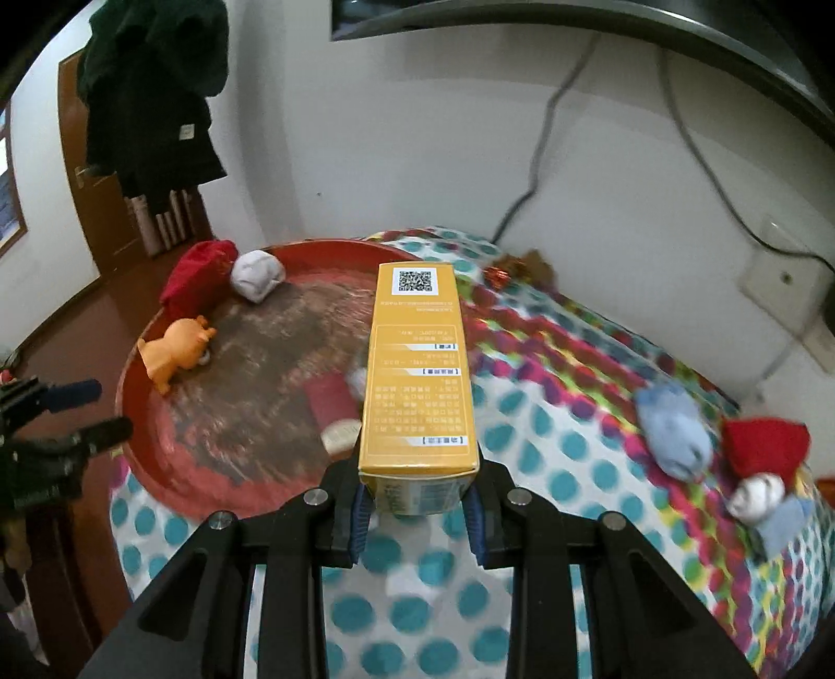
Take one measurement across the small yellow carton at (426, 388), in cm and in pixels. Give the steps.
Physical size: about 2.9 cm
Opposite edges: (366, 388), (469, 388)
Size in the image = 469 - 366 = 103 px
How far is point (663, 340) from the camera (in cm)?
28.7
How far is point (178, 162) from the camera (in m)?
0.519
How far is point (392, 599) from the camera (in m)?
0.142
